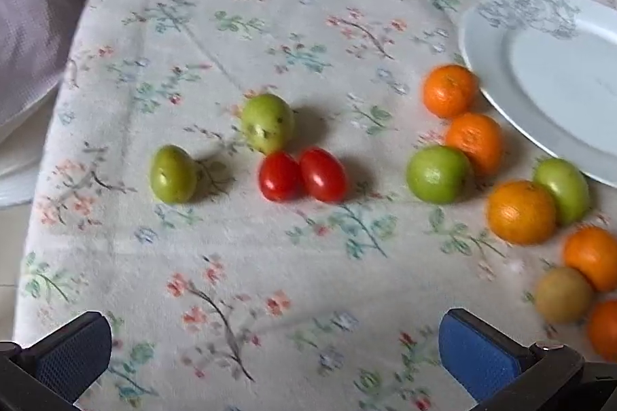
Operator: I'm wondering whether the green fruit at column 439, row 170 is less wide than 0.05 metres. True or false?
Robot: True.
Operator: the depth at the white plate at column 590, row 84? Reply in plain English.
Robot: Looks like 0.289 metres.
Operator: distance from the white plate at column 590, row 84 to the green fruit at column 439, row 170? Reply in plain English.
Robot: I get 0.162 metres.
